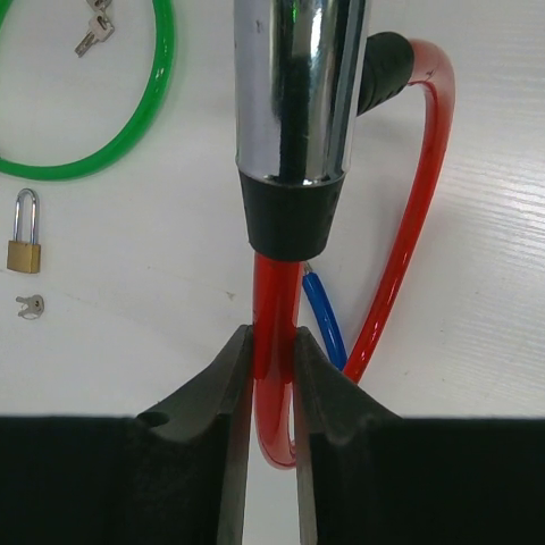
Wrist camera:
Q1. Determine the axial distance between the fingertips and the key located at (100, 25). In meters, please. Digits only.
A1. 0.283

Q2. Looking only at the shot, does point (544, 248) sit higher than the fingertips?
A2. yes

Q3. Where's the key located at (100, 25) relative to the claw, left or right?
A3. left

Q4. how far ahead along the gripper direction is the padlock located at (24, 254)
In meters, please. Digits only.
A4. 0.179

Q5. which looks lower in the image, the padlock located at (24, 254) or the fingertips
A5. the fingertips

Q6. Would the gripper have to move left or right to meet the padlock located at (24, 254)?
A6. left

